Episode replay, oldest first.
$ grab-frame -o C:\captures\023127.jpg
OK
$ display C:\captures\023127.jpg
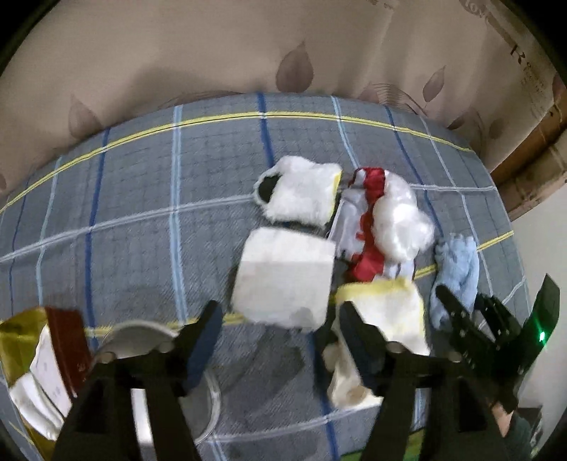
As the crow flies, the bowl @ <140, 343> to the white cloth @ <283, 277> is 13 cm.
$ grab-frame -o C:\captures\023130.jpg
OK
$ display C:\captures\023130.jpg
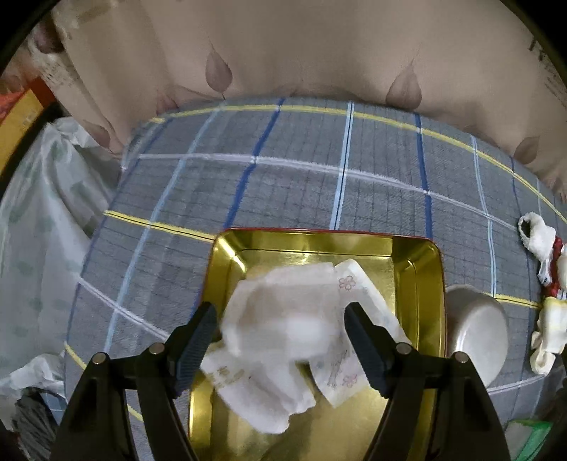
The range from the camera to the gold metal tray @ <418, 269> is 16 cm.
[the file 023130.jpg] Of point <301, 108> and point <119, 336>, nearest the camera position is point <119, 336>.
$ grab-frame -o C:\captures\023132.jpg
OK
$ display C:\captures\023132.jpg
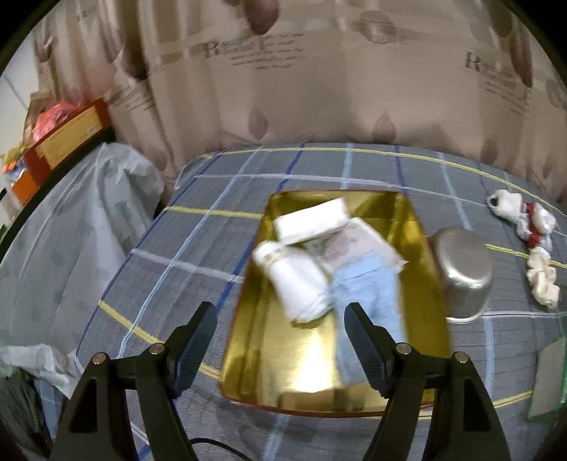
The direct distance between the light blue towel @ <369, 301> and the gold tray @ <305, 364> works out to 8 cm.
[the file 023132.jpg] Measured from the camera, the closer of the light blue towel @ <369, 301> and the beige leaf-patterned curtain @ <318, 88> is the light blue towel.
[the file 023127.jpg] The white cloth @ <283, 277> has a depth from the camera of 16 cm.
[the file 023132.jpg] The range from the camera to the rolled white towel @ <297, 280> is 18 cm.
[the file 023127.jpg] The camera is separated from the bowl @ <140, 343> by 14 cm.
